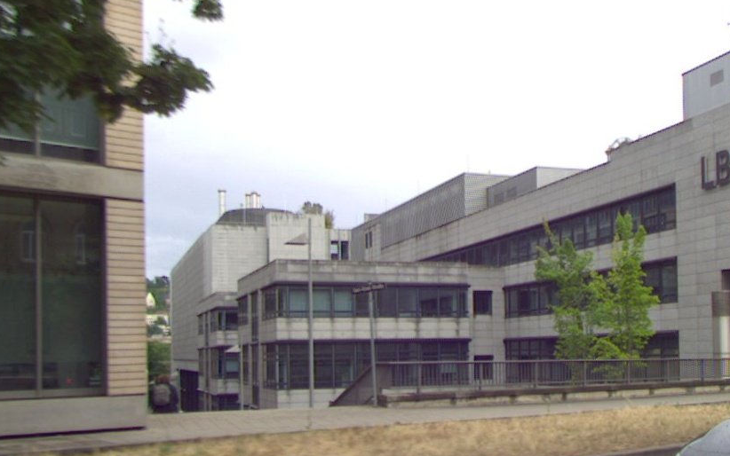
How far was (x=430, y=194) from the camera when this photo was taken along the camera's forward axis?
78.7 m

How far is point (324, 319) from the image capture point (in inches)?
2263

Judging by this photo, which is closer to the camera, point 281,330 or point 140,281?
point 140,281

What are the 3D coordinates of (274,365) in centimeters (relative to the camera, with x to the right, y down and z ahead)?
(-574, 851, 5672)

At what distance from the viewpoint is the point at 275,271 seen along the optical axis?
57.0 m

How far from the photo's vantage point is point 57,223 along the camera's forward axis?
710 inches

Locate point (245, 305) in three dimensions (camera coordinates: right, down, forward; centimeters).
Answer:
(-921, 585, 6887)

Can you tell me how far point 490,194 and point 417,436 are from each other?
6153 cm

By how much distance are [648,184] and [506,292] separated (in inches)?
717

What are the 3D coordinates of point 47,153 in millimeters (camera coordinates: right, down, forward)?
(-5132, -1126, 14830)

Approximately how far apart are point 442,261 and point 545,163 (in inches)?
416

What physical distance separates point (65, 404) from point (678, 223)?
36.5 meters

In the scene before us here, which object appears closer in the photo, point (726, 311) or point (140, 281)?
point (140, 281)

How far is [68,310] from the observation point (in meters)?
14.9

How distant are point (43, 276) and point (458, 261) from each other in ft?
156

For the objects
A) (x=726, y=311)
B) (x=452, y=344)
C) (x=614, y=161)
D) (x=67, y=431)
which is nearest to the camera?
(x=67, y=431)

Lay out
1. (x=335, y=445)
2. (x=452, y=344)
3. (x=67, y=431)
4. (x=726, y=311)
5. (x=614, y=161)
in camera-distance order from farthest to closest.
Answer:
(x=452, y=344) → (x=614, y=161) → (x=726, y=311) → (x=67, y=431) → (x=335, y=445)

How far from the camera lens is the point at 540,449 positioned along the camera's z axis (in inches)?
332

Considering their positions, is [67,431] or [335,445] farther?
[67,431]

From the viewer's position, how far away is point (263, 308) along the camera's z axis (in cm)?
6161

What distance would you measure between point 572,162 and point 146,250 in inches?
2058

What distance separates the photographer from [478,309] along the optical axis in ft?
219

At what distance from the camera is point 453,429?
11.2m
